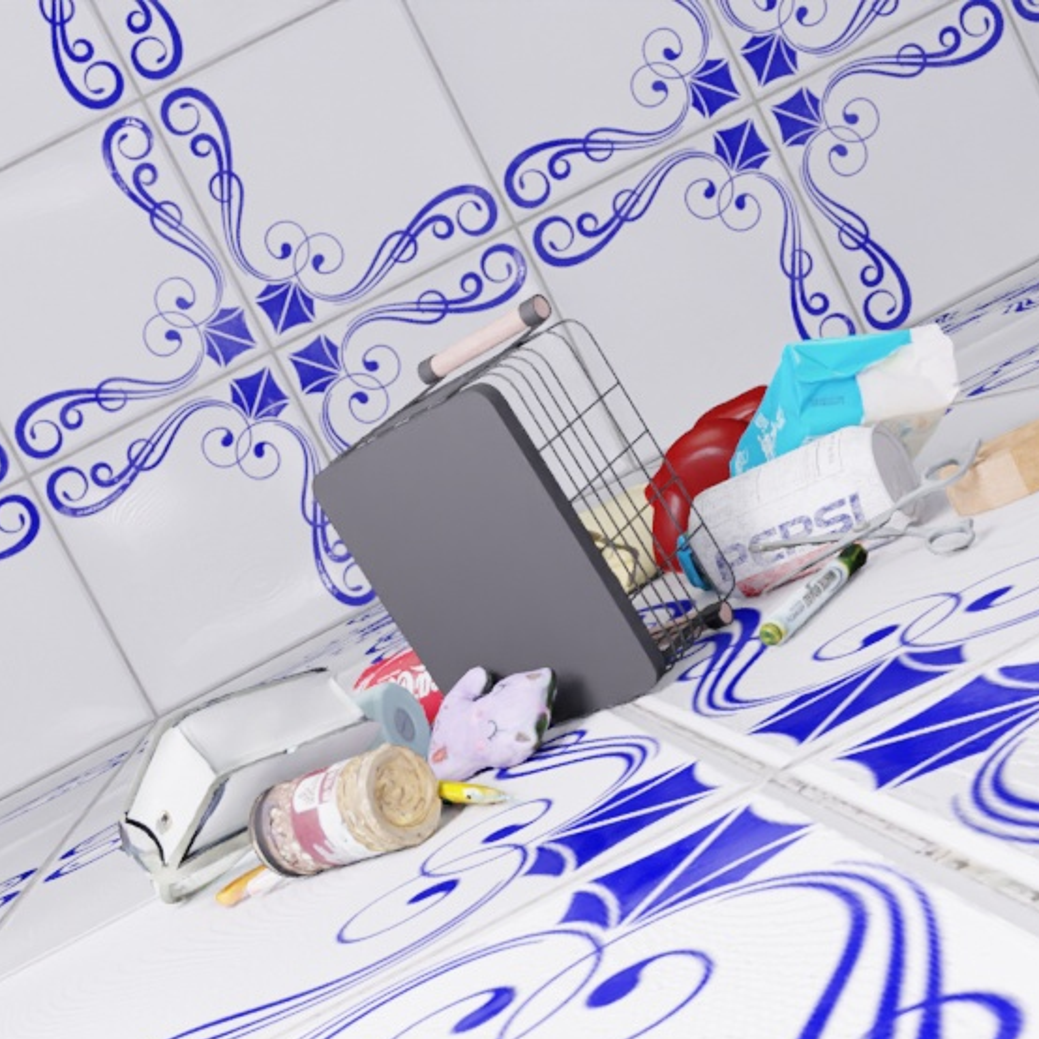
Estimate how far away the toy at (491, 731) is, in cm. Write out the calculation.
Edges: (432, 723), (549, 723)
Physical size across the line of sight ≈ 7.0 cm
Size in the image = 549 - 432 = 117 px
Focal length ≈ 1720 px
Depth = focal length * physical size / size in the image = 1720 * 7.0 / 117 = 102.9 cm
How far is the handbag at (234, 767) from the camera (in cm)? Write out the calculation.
Edges: (126, 853), (335, 677)
Physical size across the line of sight ≈ 16.9 cm
Size in the image = sqrt((335 - 126)^2 + (853 - 677)^2) = 273 px
Depth = focal length * physical size / size in the image = 1720 * 16.9 / 273 = 106.5 cm
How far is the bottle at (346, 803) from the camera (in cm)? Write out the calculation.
Edges: (256, 849), (439, 781)
Physical size across the line of sight ≈ 10.8 cm
Size in the image = sqrt((439 - 256)^2 + (849 - 781)^2) = 195 px
Depth = focal length * physical size / size in the image = 1720 * 10.8 / 195 = 95.3 cm
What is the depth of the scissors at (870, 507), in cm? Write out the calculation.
Edges: (718, 527), (958, 472)
Physical size across the line of sight ≈ 14.5 cm
Size in the image = sqrt((958 - 718)^2 + (527 - 472)^2) = 246 px
Depth = focal length * physical size / size in the image = 1720 * 14.5 / 246 = 101.4 cm
